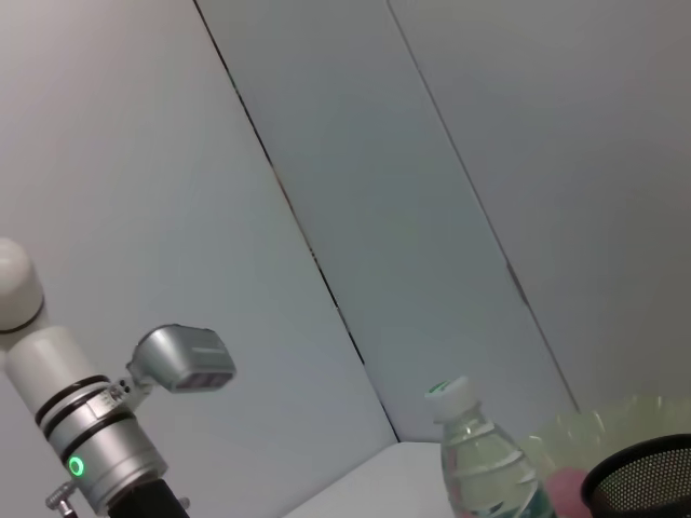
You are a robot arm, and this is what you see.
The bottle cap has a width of 2.8 cm.
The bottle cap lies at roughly 40.9 cm from the camera.
